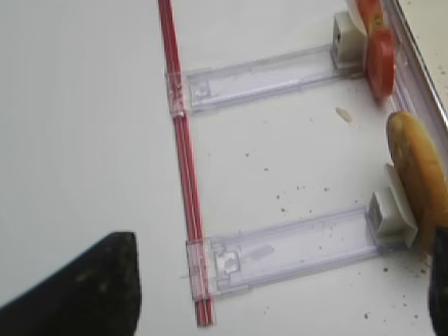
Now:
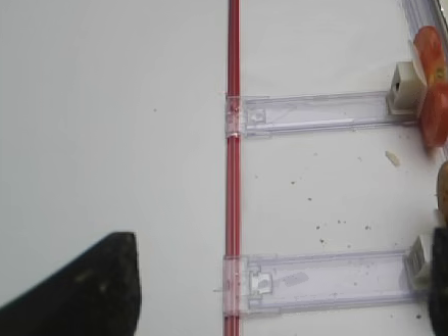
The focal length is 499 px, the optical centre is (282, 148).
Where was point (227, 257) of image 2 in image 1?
[189, 242]
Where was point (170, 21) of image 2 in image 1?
[95, 1]
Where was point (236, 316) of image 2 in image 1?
[206, 299]
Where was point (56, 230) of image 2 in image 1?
[10, 242]
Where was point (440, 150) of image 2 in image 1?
[389, 99]
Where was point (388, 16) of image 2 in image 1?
out of view
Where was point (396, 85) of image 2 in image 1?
[337, 37]
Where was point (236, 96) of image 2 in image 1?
[176, 72]
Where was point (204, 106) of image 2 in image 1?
[144, 88]
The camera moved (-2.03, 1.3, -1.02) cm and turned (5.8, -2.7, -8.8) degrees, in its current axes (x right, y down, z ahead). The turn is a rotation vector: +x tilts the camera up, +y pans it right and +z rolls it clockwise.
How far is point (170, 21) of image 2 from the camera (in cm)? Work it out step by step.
In image 1: (95, 1)
Lens distortion: small
Without the rotation = (95, 1) rotated by (-5.8, 2.7, 8.8) degrees = (146, 32)
Parallax in x = 146 - 170 = -24 px
Pixels from centre = 146 - 282 = -136 px
Depth = (focal length · move right - pixels from centre · move ahead) / parallax = (499 · (-2.03) - (-136) · (-1.02)) / (-24) = (-1012.97 - 138.72) / (-24) = -1151.69 / (-24) = 48.0 cm
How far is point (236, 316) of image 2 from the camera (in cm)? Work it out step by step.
In image 1: (206, 299)
Lens distortion: small
Without the rotation = (206, 299) rotated by (-5.8, 2.7, 8.8) degrees = (201, 342)
Parallax in x = 201 - 236 = -35 px
Pixels from centre = 201 - 282 = -81 px
Depth = (focal length · move right - pixels from centre · move ahead) / parallax = (499 · (-2.03) - (-81) · (-1.02)) / (-35) = (-1012.97 - 82.62) / (-35) = -1095.59 / (-35) = 31.3 cm
